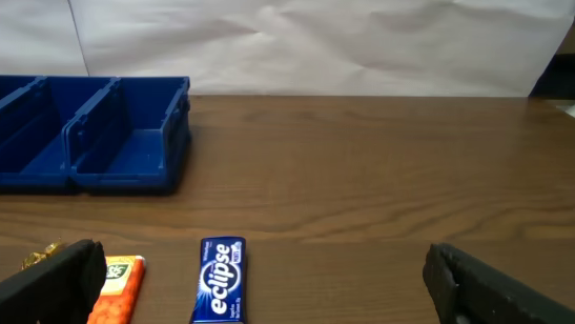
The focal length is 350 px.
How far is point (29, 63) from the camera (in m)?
0.59
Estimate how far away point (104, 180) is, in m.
0.36
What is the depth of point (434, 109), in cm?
59.0
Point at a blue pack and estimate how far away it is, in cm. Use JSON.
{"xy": [220, 301], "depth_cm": 24.8}
